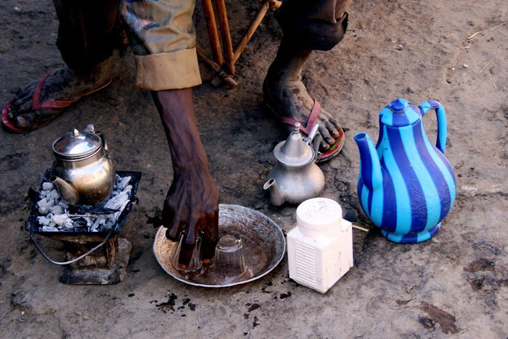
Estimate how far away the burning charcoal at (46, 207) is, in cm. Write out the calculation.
Endpoints: (37, 203), (54, 203)
Real size ≈ 7.6 cm
Size in pixels = 54 − 37 = 17 px
Focal length ≈ 600 px
Depth = focal length × real size ÷ size in pixels = 600 × 7.6 ÷ 17 = 268.2 cm
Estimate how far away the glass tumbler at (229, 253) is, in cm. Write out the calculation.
Endpoints: (229, 234), (229, 276)
Real size ≈ 19.5 cm
Size in pixels = 276 − 234 = 42 px
Depth = focal length × real size ÷ size in pixels = 600 × 19.5 ÷ 42 = 278.6 cm
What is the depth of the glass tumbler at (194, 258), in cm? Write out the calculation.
Endpoints: (183, 234), (183, 274)
Real size ≈ 18.5 cm
Size in pixels = 274 − 234 = 40 px
Depth = focal length × real size ÷ size in pixels = 600 × 18.5 ÷ 40 = 277.5 cm
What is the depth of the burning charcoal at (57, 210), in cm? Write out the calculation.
Endpoints: (49, 210), (64, 210)
Real size ≈ 6.3 cm
Size in pixels = 64 − 49 = 15 px
Depth = focal length × real size ÷ size in pixels = 600 × 6.3 ÷ 15 = 252.0 cm
